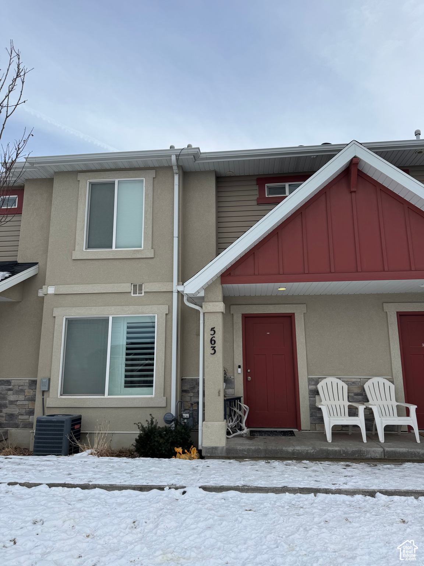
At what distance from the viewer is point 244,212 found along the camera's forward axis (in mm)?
7551

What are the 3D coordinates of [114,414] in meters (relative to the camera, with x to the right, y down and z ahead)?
(-1.74, 2.34, 6.61)

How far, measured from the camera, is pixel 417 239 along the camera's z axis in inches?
217

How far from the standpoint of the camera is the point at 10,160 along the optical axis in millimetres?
4586

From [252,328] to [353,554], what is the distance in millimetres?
4492

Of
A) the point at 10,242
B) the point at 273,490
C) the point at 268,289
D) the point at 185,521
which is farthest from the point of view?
the point at 10,242

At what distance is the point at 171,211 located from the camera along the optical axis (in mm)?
7238

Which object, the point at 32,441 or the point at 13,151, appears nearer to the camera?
the point at 13,151

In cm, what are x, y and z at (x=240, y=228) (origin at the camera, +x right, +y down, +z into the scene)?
(57, -110, 752)

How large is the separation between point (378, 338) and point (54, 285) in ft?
20.3

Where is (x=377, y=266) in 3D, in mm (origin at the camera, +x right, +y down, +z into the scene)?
(2450, -237, 5504)

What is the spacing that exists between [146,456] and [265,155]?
5635mm

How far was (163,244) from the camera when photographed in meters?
7.12

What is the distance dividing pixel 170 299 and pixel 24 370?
3199 mm

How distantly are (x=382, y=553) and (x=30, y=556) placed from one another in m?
2.78

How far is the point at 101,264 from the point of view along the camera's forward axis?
7.14 m

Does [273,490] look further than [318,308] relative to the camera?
No

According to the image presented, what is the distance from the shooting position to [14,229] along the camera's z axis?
7.94m

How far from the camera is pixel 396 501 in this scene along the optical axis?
388 centimetres

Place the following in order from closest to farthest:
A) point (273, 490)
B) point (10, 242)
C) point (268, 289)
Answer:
point (273, 490)
point (268, 289)
point (10, 242)

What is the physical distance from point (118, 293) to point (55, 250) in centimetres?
158

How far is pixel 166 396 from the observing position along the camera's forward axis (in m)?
6.57
